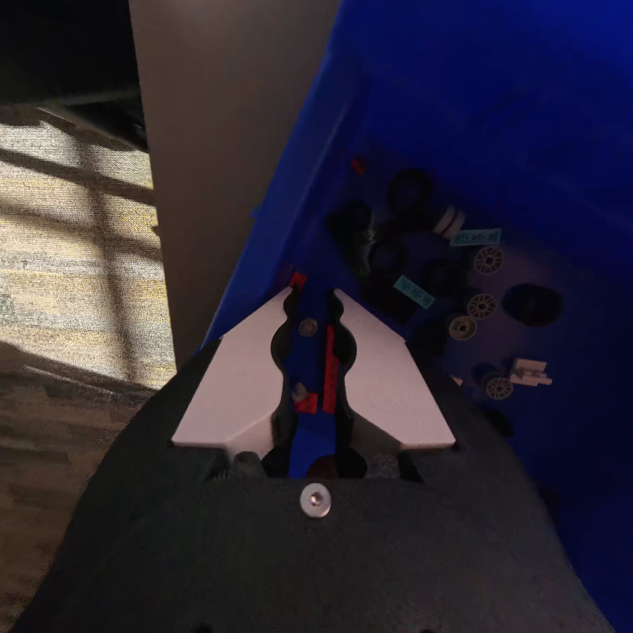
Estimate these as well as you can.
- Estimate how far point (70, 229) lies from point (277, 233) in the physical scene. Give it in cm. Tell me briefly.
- Around 137.4 cm.
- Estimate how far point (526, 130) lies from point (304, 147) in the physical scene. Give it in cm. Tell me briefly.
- Around 6.7 cm.
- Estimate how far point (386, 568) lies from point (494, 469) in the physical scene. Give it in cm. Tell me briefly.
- Around 3.4 cm.
